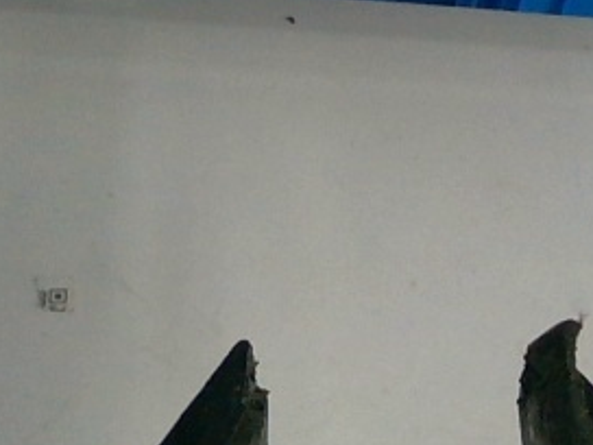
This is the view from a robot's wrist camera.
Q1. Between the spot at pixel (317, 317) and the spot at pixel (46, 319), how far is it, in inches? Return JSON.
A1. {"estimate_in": 4.8}

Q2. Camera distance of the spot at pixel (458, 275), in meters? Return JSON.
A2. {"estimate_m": 0.437}

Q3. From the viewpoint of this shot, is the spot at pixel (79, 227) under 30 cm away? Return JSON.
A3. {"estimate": false}

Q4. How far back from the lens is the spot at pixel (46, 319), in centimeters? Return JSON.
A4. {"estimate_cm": 39.1}

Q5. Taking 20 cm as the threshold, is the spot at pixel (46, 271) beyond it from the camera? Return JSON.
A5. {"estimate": true}

